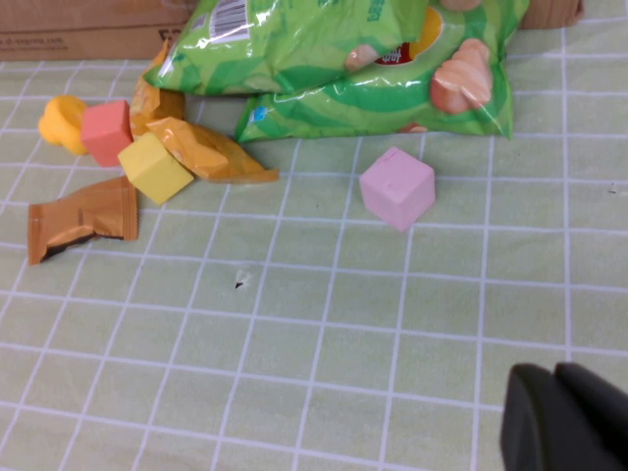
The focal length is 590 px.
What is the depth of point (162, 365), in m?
0.386
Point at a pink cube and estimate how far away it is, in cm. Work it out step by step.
Pixel: (394, 187)
Endpoints: (374, 213), (423, 161)
Apparent size = sqrt((423 - 374)^2 + (213 - 161)^2) = 71 px
Actual size ≈ 4.9 cm
Distance from the camera = focal length * actual size / apparent size = 590 * 4.9 / 71 = 40.7 cm
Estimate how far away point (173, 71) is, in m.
0.421
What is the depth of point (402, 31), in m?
0.345
